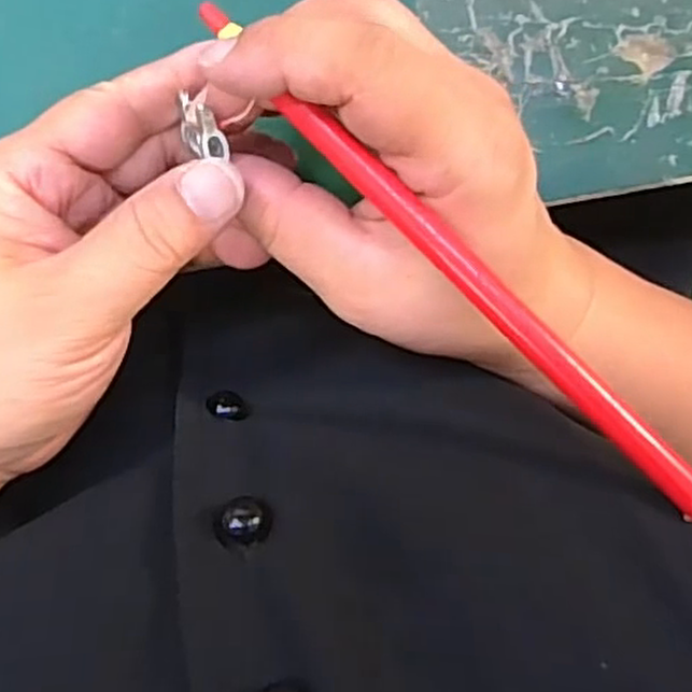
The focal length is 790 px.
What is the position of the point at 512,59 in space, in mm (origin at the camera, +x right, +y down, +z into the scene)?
(60, -104, 271)

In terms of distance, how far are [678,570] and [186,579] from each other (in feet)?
0.34

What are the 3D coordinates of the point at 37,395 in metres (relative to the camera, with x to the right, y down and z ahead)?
(-0.073, 0.010, 0.192)

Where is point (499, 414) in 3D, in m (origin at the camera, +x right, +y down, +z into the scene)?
(0.041, 0.016, 0.221)

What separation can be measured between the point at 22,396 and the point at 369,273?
0.09 metres

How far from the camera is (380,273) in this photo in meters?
0.20

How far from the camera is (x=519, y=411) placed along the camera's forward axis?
222 mm

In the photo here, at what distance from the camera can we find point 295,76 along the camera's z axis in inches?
6.42

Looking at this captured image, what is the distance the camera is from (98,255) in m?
0.19

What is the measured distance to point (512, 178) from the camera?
0.603ft

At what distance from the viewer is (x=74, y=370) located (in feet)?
0.64

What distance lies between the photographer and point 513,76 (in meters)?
0.27

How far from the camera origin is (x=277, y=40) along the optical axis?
0.530 ft

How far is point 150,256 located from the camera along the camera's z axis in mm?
190

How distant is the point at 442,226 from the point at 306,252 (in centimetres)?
3.8
